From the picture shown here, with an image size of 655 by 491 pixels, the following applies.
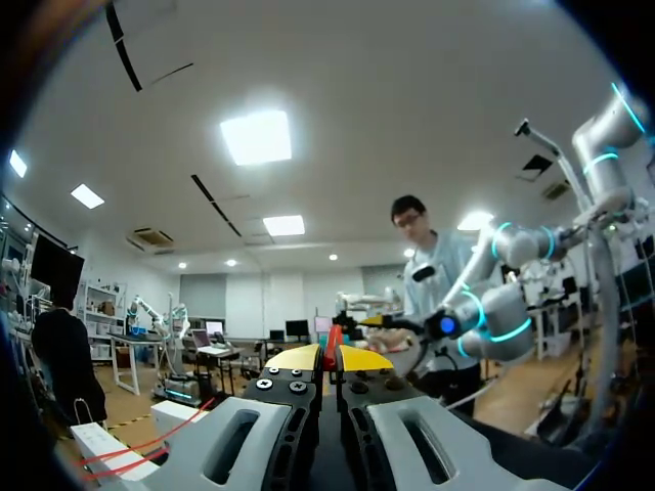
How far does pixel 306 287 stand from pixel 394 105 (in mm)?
4193

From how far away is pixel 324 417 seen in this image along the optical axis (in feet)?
1.637

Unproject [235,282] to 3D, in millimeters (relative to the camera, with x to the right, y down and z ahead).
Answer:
(-2403, 747, 4996)

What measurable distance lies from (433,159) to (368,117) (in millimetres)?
965

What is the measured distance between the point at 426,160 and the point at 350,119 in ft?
3.384

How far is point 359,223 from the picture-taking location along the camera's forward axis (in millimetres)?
3523

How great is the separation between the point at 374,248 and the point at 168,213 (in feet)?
12.466

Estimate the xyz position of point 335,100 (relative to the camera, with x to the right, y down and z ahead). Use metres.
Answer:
(0.021, -1.214, 1.421)

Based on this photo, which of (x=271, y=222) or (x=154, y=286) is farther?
(x=154, y=286)

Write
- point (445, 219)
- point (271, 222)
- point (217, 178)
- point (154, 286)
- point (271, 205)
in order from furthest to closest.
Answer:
1. point (154, 286)
2. point (445, 219)
3. point (271, 222)
4. point (271, 205)
5. point (217, 178)

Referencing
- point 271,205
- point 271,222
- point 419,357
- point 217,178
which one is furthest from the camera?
point 271,222

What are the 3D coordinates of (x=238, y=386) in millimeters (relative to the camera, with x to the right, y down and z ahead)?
(-1531, 2186, 2826)

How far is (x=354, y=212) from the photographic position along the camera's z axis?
3.180m

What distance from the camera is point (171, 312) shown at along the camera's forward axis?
2.332m

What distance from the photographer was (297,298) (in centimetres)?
485.7

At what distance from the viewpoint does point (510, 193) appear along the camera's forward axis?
264.2 cm

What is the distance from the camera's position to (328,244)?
4.064m

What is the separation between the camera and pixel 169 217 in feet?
8.587

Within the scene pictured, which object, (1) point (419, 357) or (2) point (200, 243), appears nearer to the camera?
(1) point (419, 357)

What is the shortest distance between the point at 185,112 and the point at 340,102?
4.283ft

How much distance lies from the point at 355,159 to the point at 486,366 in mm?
3308

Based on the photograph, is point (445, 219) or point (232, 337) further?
point (232, 337)

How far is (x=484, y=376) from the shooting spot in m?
2.058
